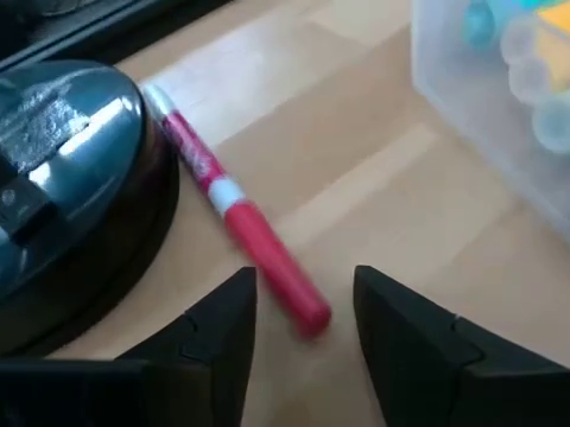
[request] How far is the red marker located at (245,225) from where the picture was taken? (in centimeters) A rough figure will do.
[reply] 12 centimeters
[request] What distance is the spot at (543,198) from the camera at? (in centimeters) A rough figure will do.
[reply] 12 centimeters
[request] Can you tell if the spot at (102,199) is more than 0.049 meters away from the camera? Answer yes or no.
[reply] yes
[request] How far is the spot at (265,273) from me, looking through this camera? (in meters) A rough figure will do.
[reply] 0.11 meters
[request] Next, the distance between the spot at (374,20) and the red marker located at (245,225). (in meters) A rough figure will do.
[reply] 0.14 meters
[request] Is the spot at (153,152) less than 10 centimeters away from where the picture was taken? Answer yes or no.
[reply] no
